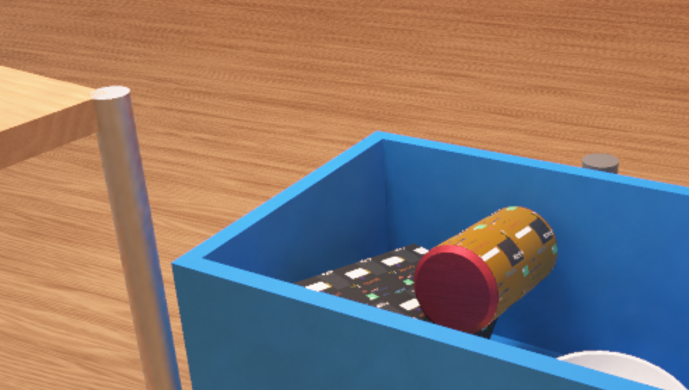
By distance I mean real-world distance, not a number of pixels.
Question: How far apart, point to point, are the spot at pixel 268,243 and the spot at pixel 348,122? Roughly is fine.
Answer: 0.65 metres

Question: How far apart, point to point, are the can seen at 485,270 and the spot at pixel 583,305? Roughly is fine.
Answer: 0.16 metres

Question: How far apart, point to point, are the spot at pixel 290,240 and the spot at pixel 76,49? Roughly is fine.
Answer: 1.16 metres

